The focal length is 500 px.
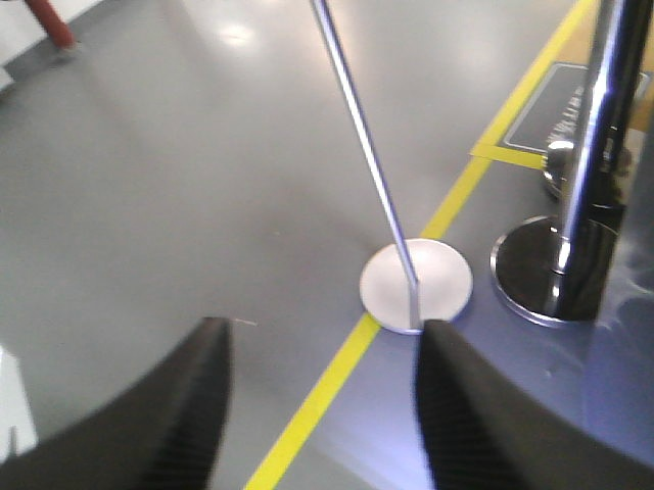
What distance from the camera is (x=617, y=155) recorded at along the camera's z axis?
1.23m

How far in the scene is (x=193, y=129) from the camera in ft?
7.04

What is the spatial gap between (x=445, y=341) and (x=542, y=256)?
115.3cm

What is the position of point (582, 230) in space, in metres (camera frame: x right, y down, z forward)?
(0.515, 0.003, 1.055)

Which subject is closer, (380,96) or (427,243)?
(427,243)

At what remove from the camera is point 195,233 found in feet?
5.59

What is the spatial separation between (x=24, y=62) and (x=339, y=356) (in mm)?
2552

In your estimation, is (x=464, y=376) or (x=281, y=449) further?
(x=281, y=449)

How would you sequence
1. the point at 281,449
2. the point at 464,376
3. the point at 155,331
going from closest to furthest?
the point at 464,376
the point at 281,449
the point at 155,331

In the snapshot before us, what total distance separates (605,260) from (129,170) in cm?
177.0

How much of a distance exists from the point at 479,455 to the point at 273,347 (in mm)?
1276

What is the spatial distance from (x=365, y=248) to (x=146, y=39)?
2.26 meters

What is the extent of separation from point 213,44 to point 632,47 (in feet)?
7.31

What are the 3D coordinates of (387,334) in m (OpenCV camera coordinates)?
(0.131, 0.254, 1.216)

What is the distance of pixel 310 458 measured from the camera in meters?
1.10

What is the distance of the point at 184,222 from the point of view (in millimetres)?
1758

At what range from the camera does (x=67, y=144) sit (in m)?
2.42

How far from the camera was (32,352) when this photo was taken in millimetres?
1579

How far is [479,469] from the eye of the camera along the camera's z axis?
81 millimetres

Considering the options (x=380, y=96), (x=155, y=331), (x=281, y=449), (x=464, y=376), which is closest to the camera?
(x=464, y=376)

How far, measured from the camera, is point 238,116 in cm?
209.3

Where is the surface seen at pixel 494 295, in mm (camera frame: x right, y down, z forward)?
(380, 158, 1203)

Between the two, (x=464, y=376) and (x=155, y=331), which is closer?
(x=464, y=376)
